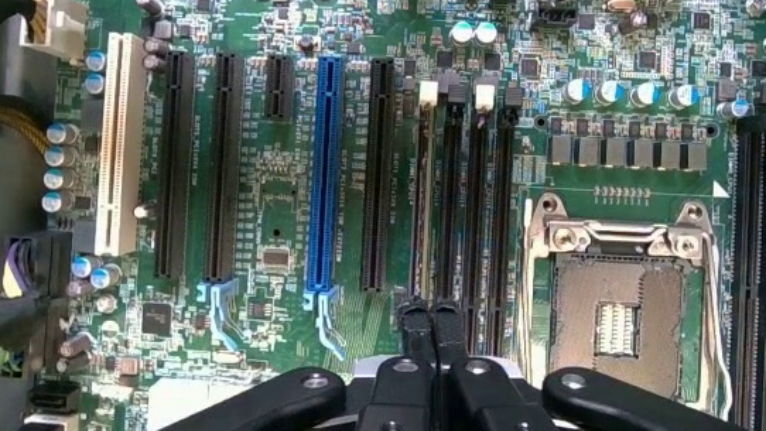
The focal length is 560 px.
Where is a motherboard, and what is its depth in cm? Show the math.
Position in the image: (305, 144)
Endpoints: (46, 201), (737, 167)
Apparent size = √((737 − 46)² + (201 − 167)²) = 692 px
True size ≈ 27.1 cm
Depth = focal length × true size ÷ apparent size = 560 × 27.1 ÷ 692 = 21.9 cm
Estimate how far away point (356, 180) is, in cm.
22.1
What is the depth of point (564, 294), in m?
0.21
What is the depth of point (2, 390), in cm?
21.3
